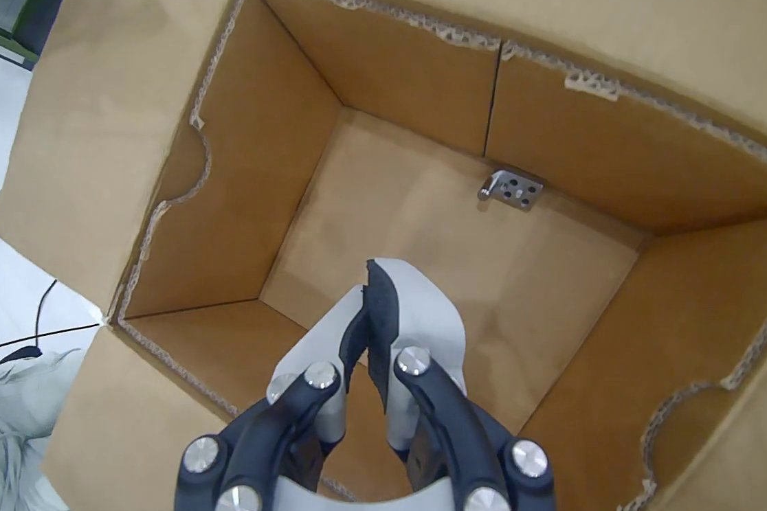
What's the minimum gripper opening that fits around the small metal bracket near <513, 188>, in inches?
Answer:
1.0 in
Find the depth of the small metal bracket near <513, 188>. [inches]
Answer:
10.6 in
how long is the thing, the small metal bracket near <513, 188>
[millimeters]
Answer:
46 mm
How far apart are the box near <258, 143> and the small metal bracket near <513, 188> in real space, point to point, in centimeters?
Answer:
20.8 cm
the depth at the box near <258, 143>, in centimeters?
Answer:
25.3 cm
